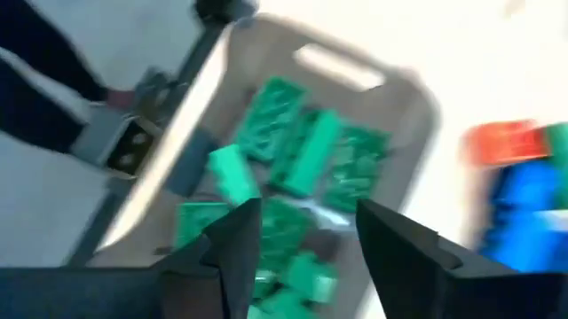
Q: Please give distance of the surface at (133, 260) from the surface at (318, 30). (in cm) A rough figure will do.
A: It's about 25cm.
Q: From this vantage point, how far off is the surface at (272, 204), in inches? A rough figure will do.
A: Its depth is about 8in.
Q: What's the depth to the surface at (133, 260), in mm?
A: 216mm.
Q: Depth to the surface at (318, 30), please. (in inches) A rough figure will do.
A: It's 10in away.
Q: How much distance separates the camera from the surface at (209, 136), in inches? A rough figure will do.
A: Its depth is about 8in.
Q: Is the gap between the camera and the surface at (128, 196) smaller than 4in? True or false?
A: false
